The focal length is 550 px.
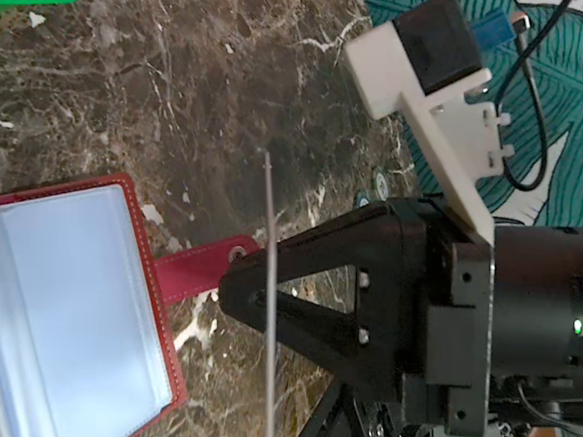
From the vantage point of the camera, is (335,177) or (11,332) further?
(335,177)

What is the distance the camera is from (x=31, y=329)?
200 millimetres

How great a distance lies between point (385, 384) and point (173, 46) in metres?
0.206

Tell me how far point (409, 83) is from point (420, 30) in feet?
0.062

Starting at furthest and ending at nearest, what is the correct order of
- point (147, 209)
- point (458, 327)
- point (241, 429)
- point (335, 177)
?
1. point (335, 177)
2. point (241, 429)
3. point (147, 209)
4. point (458, 327)

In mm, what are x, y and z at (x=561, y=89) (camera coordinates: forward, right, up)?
(648, 309, 142)

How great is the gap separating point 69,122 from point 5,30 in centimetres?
4.4

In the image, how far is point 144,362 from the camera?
243mm

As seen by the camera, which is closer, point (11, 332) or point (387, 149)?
point (11, 332)

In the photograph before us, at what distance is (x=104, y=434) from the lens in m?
0.220

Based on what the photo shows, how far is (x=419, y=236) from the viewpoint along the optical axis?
21.4 centimetres

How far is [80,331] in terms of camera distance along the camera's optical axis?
0.217 meters

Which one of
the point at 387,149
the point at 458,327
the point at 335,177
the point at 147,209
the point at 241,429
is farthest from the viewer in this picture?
the point at 387,149

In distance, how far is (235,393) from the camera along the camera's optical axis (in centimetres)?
30.9

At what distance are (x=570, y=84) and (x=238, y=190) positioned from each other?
0.479 metres

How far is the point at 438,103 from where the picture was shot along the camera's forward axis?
20.8 cm

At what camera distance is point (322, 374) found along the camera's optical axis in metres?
0.392

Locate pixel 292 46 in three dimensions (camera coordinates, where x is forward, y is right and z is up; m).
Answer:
(0.442, -0.001, 0.132)

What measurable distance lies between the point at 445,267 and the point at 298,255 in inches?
2.36

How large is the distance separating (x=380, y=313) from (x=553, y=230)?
0.077 m

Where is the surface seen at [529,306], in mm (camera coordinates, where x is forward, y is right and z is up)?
(211, 87, -30)

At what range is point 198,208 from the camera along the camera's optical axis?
309 millimetres
